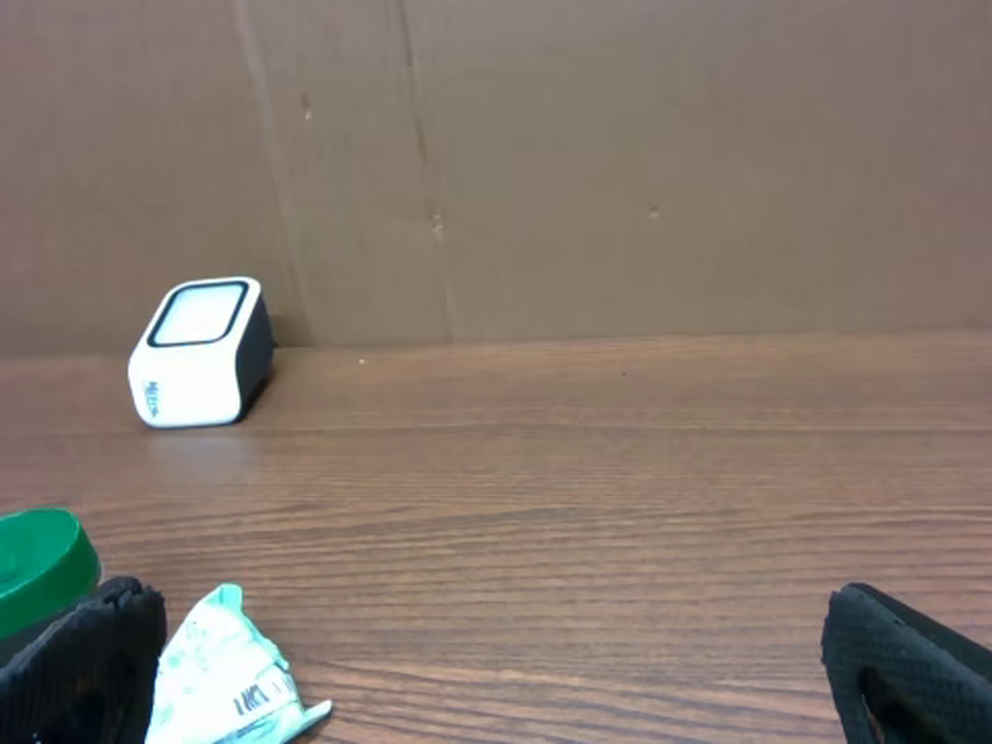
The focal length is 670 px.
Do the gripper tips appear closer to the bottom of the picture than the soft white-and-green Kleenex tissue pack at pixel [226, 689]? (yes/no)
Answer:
No.
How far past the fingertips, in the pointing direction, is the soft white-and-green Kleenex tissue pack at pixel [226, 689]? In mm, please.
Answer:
124 millimetres.
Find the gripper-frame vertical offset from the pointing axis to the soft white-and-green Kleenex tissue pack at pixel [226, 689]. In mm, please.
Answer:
Down: 165 millimetres.
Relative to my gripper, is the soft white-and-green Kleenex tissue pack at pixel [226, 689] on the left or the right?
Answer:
Left.
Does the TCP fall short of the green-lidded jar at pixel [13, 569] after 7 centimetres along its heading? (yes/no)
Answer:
Yes.
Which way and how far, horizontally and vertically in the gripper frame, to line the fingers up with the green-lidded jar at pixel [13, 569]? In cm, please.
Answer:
Left: 20.5 centimetres and down: 11.8 centimetres.
